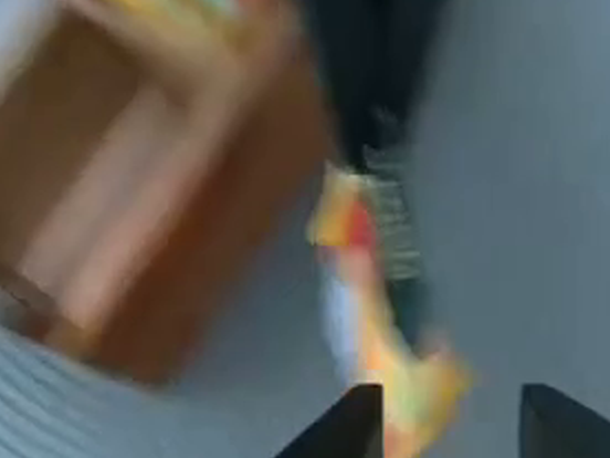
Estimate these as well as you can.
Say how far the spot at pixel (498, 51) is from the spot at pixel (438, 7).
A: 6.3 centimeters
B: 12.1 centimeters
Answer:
B
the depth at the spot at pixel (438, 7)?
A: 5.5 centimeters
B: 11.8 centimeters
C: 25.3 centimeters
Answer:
B
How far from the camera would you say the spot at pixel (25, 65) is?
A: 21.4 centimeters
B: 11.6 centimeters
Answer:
A
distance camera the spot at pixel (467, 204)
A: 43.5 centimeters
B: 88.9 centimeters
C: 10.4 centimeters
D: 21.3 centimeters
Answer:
D
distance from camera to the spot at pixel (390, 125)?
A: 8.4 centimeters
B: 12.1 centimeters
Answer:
B
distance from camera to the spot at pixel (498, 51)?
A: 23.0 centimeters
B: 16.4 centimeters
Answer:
A
